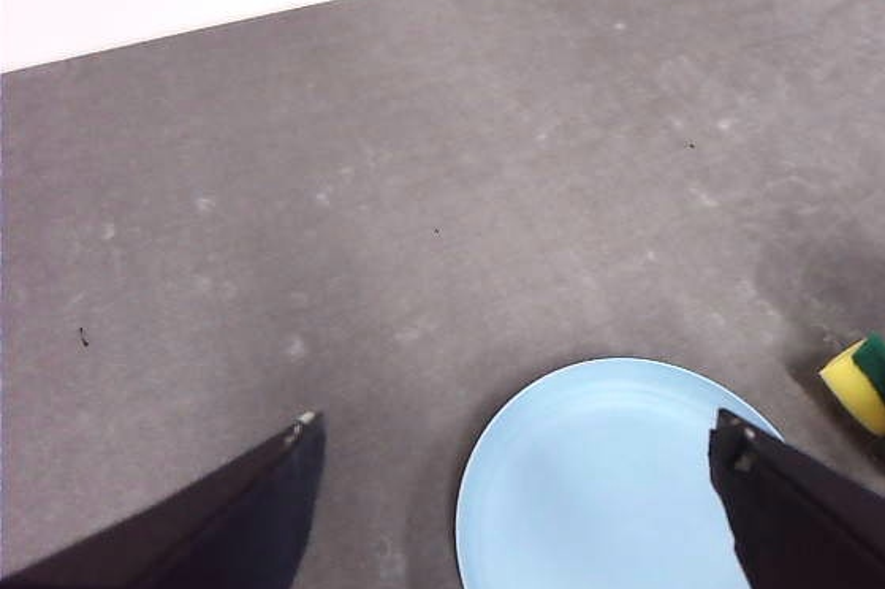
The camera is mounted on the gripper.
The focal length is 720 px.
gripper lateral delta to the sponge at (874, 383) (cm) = right 21.1
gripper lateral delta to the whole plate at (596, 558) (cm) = right 4.2
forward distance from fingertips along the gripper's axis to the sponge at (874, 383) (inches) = 10.5
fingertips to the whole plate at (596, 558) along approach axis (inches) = 8.0
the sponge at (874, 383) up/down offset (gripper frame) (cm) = down 13.0
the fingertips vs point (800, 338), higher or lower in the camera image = lower
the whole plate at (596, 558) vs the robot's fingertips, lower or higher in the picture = lower
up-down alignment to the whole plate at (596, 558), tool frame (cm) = down 20.4
